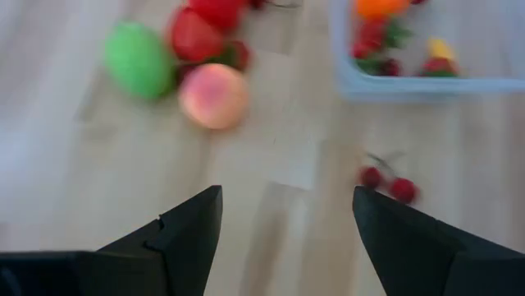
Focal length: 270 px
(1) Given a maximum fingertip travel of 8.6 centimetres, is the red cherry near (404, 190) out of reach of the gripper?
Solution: Yes
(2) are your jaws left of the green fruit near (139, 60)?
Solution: No
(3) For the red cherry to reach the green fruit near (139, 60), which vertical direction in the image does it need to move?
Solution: Up
